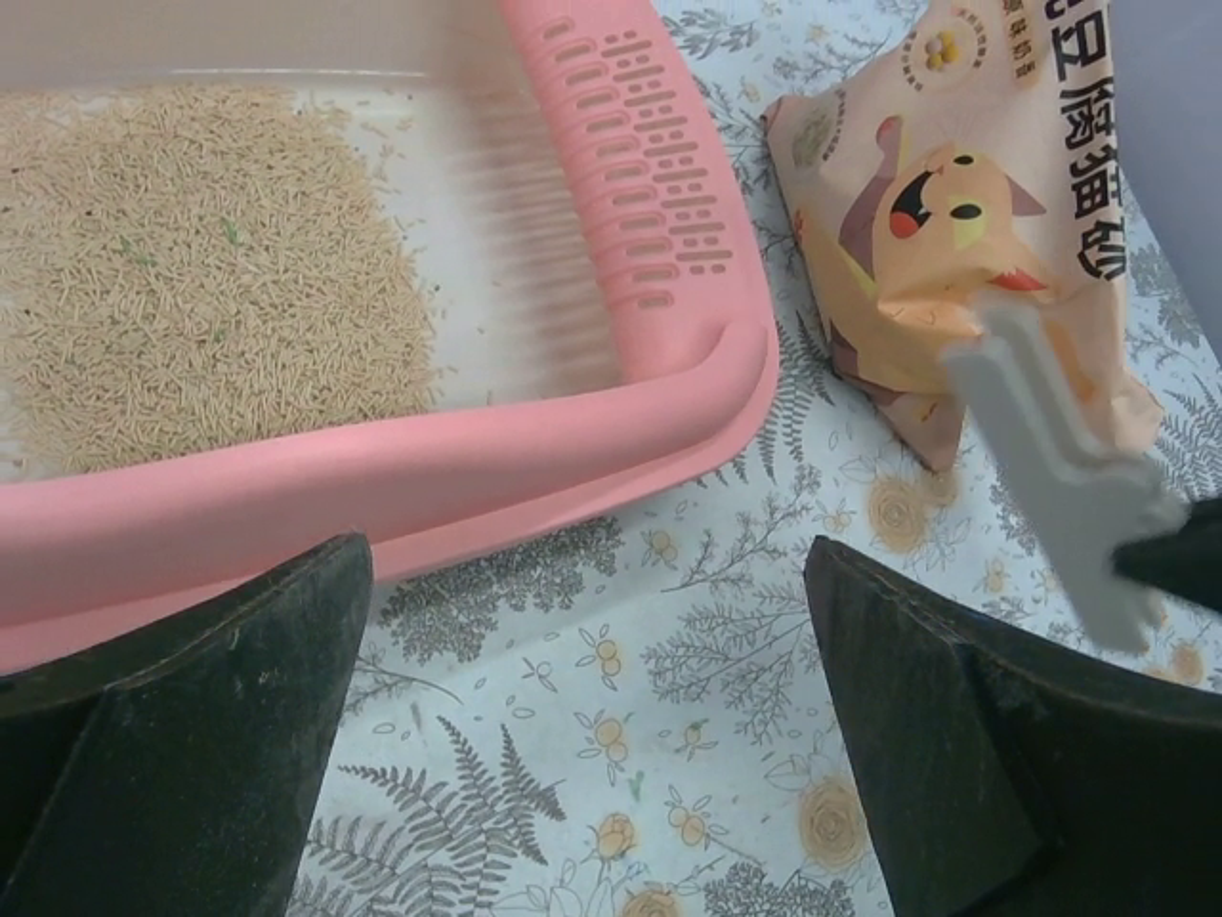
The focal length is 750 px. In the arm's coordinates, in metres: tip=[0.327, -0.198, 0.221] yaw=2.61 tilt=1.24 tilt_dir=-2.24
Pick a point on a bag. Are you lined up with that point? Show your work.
Bag: pixel (948, 180)
Going straight down, the gripper lands at: (425, 645)
Gap right in the picture ≈ 0.209 m
Gap up in the picture ≈ 0.213 m
Picture right, in the arm's axes = (cos(yaw), sin(yaw)) = (cos(2.61), sin(2.61)) = (-0.862, 0.507)
Picture up, in the arm's axes = (-sin(yaw), cos(yaw)) = (-0.507, -0.862)
Move = gap right · picture right + gap up · picture up = 0.209 · (-0.862, 0.507) + 0.213 · (-0.507, -0.862) = (-0.288, -0.078) m
New position = tip + move = (0.327, -0.198) + (-0.288, -0.078) = (0.039, -0.276) m
Length of the move = √((-0.288)² + (-0.078)²) = 0.298 m
Lined up (within 0.02 m)? 0.298 ≥ 0.02, so no
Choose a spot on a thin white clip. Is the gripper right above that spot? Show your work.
Thin white clip: pixel (1093, 497)
Going straight down, the gripper lands at: (425, 645)
Gap right in the picture ≈ 0.180 m
Gap up in the picture ≈ 0.036 m
Picture right, in the arm's axes = (cos(yaw), sin(yaw)) = (cos(2.61), sin(2.61)) = (-0.862, 0.507)
Picture up, in the arm's axes = (-sin(yaw), cos(yaw)) = (-0.507, -0.862)
Move = gap right · picture right + gap up · picture up = 0.180 · (-0.862, 0.507) + 0.036 · (-0.507, -0.862) = (-0.173, 0.060) m
New position = tip + move = (0.327, -0.198) + (-0.173, 0.060) = (0.154, -0.138) m
Length of the move = √((-0.173)² + 0.060²) = 0.183 m
Lined up (within 0.02 m)? 0.183 ≥ 0.02, so no
